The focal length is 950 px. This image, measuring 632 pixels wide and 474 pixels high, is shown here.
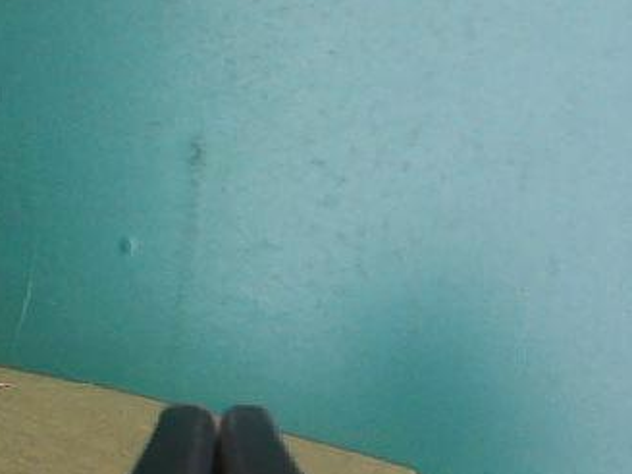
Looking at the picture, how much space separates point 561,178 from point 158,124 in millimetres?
124

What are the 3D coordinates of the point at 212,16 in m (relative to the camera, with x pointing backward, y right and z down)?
(-0.304, -0.033, -0.071)

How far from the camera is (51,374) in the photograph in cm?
30.1

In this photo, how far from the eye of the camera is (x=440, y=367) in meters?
0.29

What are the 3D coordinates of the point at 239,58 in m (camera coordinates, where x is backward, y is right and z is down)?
(-0.302, -0.024, -0.057)

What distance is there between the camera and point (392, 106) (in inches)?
11.66

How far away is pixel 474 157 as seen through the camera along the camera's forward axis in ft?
0.96

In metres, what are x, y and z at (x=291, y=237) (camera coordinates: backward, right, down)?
(-0.297, -0.008, 0.000)

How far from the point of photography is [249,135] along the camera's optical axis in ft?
0.99

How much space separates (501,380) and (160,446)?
0.20m

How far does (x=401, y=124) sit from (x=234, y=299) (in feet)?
0.24

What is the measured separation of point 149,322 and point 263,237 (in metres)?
0.04

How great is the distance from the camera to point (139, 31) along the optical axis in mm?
306

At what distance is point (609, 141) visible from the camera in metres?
0.29

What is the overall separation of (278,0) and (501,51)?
7.0cm

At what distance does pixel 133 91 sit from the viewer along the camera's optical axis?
30.5 centimetres

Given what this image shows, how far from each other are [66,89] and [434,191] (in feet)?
0.41

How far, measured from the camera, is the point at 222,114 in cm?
30.2
